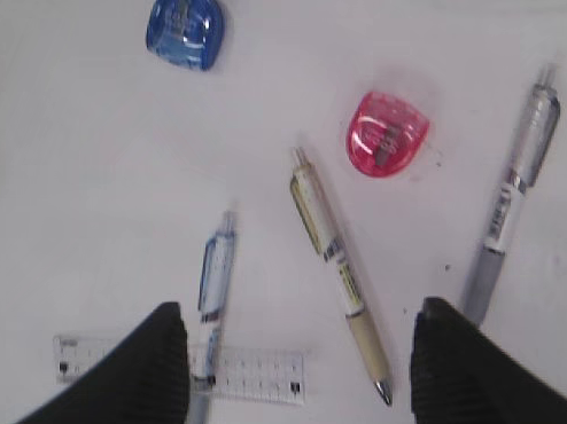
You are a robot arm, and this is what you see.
wrist frame vert delta from the tool axis to the ruler: down: 6.3 in
the grey pen at <219, 248> lateral side relative to the gripper: left
the ruler sideways distance from gripper: left: 0.8 in
fingertip advance needed to reach the grey pen at <219, 248>: 7.0 in
